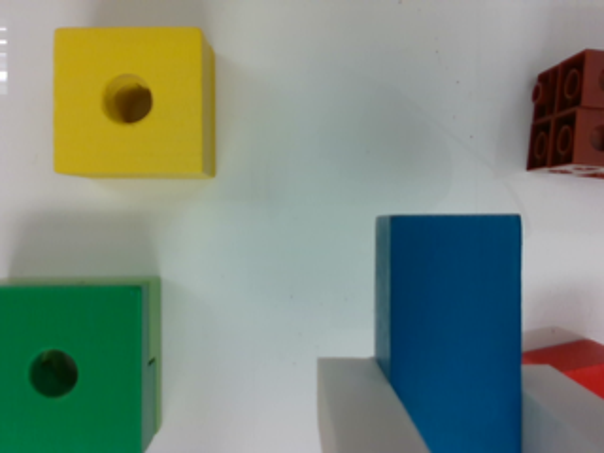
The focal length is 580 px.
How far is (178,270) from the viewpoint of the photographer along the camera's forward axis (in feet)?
0.749

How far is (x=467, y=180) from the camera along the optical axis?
22.9 centimetres

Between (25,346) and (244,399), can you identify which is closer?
(25,346)

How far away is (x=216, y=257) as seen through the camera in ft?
0.750

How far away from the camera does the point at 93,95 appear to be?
0.645 ft

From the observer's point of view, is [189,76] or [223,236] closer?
[189,76]

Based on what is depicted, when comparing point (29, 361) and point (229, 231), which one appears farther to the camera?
point (229, 231)

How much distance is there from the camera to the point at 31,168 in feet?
0.743

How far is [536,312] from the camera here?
0.758ft

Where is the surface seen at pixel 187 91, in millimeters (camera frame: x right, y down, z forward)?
(-39, -46, 198)

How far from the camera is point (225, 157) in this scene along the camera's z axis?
0.227 metres

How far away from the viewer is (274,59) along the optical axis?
22.7 centimetres

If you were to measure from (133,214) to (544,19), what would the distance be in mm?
178

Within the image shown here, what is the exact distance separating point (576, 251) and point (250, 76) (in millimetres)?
146

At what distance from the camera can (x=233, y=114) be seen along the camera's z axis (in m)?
0.227

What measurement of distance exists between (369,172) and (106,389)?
12.4cm

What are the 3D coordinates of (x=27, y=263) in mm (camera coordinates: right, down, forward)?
(-107, 15, 227)

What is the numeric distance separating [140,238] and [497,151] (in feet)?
0.474

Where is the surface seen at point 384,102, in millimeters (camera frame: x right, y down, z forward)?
(32, -48, 228)

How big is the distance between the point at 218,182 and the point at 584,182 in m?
0.144

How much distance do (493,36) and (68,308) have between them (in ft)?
0.613
